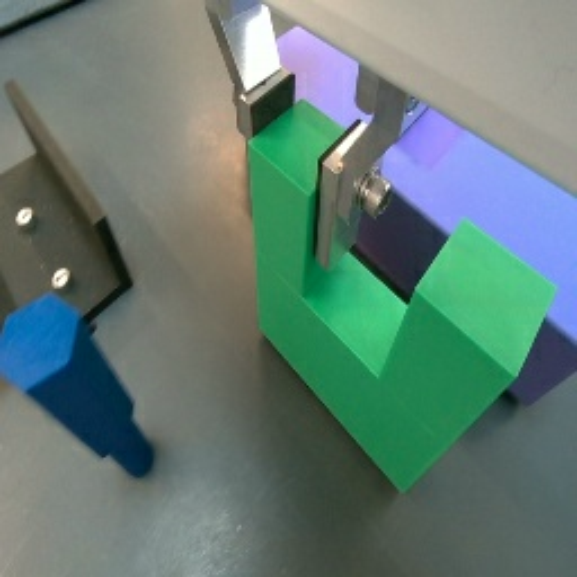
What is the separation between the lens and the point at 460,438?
0.624 ft

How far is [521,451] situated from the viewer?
0.189 meters

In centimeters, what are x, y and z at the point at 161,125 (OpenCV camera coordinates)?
(-9.9, -10.0, 28.7)

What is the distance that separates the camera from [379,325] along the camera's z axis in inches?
5.96

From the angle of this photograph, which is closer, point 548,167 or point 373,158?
point 548,167

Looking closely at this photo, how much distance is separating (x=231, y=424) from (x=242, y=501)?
3.0cm

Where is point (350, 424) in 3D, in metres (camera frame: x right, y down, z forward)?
(0.035, 0.053, 0.181)

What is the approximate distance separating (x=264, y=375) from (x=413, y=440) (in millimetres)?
86

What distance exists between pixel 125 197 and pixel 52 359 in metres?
0.178

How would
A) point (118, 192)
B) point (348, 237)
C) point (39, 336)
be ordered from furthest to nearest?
point (118, 192) > point (348, 237) > point (39, 336)

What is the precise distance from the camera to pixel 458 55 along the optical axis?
6.3cm

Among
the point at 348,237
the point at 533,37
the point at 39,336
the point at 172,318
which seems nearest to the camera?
the point at 533,37

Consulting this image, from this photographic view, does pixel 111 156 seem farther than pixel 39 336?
Yes

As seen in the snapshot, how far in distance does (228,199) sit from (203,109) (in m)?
0.083

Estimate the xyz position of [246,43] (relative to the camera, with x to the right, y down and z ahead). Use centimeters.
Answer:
(-1.2, -6.5, 12.4)

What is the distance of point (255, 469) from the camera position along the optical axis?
7.04 inches

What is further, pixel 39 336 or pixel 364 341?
pixel 364 341

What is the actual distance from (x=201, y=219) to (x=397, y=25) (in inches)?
7.66

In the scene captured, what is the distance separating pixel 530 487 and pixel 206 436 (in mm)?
171

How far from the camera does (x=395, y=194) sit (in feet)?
0.631

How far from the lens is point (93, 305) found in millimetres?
208

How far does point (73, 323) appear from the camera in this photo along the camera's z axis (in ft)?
0.325

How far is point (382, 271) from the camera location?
0.760 feet
